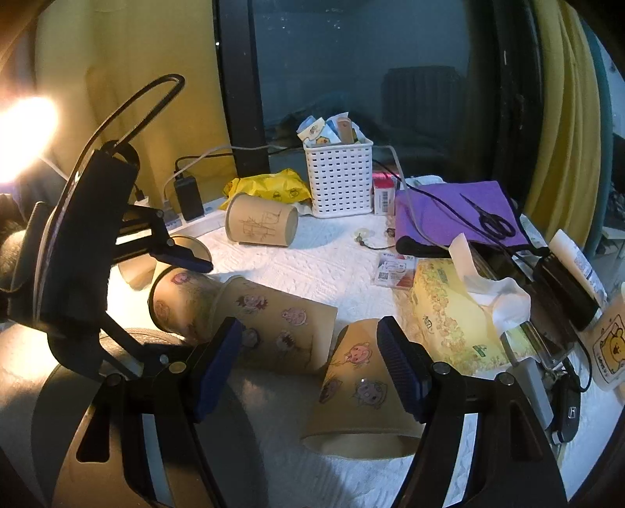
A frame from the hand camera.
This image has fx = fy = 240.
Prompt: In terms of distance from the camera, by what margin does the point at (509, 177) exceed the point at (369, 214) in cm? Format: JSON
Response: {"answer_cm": 26.3}

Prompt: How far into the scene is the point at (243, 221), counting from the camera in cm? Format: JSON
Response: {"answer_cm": 29.6}

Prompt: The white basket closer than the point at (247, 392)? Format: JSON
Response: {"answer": false}

